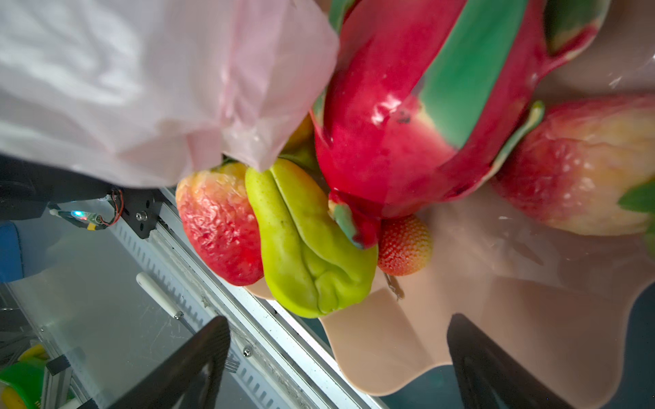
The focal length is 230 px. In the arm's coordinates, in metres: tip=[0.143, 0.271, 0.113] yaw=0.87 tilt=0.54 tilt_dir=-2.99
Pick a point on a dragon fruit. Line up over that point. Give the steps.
Dragon fruit: pixel (390, 123)
Where the gripper would land: (355, 293)
Error right in the image ≈ 0.021 m
Error up in the image ≈ 0.076 m
Image right, in the arm's axes = (cos(yaw), sin(yaw)) = (cos(0.87), sin(0.87)) = (0.645, 0.764)
Image up, in the arm's axes = (-sin(yaw), cos(yaw)) = (-0.764, 0.645)
Move = error right · image right + error up · image up = 0.021 · (0.645, 0.764) + 0.076 · (-0.764, 0.645) = (-0.045, 0.065) m
Target = tip + move = (0.143, 0.271) + (-0.045, 0.065) = (0.098, 0.336) m
Length of the move = √((-0.045)² + 0.065²) = 0.079 m
Already lined up (within 0.02 m)? 0.079 ≥ 0.02, so no
